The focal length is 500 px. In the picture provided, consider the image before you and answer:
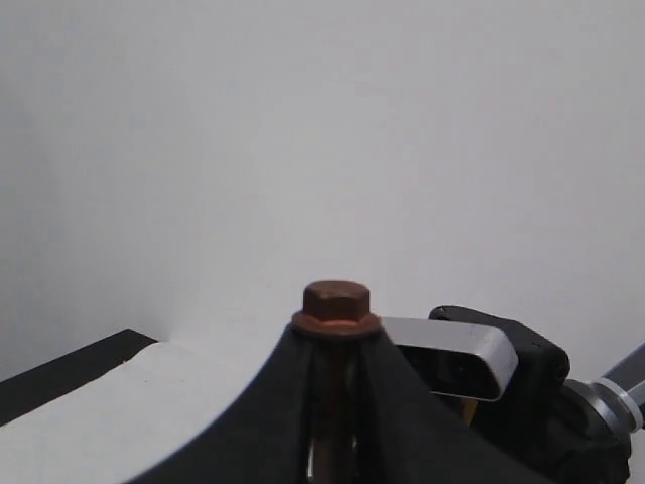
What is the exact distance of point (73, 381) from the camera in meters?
0.655

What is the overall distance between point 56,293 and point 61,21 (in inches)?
17.46

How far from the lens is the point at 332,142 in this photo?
0.655 metres

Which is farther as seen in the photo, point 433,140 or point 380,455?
point 433,140

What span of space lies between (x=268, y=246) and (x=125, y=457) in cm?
30.8

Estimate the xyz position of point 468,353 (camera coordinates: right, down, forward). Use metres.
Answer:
(0.058, 0.053, 0.201)

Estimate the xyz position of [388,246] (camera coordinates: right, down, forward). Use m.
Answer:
(0.085, 0.034, 0.651)

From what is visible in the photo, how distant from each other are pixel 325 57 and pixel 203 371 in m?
0.481

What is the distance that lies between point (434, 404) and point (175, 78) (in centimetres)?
72.1

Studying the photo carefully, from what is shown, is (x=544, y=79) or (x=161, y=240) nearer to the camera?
(x=544, y=79)

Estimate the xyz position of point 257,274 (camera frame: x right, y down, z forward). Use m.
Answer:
(-0.096, 0.079, 0.725)

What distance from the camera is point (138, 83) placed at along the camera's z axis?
0.744m

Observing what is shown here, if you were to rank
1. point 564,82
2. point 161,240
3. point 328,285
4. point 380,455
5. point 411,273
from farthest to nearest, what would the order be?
1. point 161,240
2. point 411,273
3. point 564,82
4. point 328,285
5. point 380,455

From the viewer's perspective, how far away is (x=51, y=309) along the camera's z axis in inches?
34.18

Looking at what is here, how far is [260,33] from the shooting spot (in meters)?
0.667

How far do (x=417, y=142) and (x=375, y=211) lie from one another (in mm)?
103

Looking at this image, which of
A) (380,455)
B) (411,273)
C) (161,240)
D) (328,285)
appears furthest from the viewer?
(161,240)

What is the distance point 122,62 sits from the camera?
74.8 cm

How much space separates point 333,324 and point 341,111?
1.838ft

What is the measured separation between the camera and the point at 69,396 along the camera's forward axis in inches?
24.61

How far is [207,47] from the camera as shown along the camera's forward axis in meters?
0.698

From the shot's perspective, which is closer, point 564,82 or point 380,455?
point 380,455

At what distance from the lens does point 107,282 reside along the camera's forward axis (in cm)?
82.1
